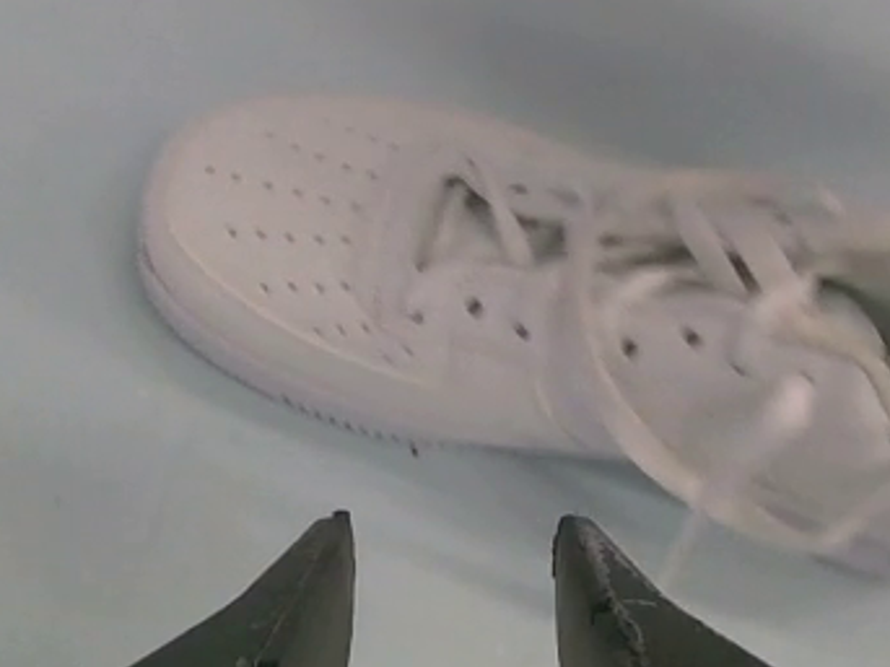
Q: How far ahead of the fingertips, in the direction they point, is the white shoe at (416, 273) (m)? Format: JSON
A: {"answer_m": 0.102}
